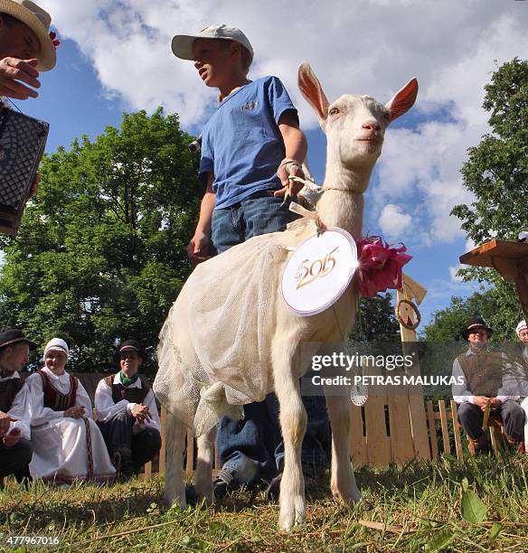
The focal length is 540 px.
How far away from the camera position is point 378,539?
1843 mm

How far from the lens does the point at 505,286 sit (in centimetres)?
1661

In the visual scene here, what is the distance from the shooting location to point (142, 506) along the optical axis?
3.07m

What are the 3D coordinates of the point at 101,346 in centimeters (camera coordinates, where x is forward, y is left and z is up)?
(1744, 527, -227)

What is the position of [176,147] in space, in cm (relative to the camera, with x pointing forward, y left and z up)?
(1952, 317, 468)

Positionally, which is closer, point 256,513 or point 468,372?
point 256,513

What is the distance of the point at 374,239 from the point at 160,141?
18.3m

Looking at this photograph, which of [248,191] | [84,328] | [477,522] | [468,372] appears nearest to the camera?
[477,522]

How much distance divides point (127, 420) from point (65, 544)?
15.2ft

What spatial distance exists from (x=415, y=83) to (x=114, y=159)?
1812cm

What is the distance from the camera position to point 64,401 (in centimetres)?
604

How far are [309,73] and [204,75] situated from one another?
136cm

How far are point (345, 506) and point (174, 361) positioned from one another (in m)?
1.31

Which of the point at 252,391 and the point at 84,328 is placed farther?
the point at 84,328

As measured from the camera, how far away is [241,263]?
2.90 meters

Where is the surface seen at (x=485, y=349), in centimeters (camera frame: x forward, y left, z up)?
(319, -131, -43)

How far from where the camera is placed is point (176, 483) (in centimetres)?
306

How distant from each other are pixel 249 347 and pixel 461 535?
1.25 meters

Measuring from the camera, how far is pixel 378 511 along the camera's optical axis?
2.26 m

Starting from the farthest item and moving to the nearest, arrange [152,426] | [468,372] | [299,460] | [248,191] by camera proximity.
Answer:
[152,426] > [468,372] > [248,191] > [299,460]

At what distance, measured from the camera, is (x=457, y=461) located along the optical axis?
10.8 feet

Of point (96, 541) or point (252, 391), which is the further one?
point (252, 391)

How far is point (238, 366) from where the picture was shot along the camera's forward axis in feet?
8.84
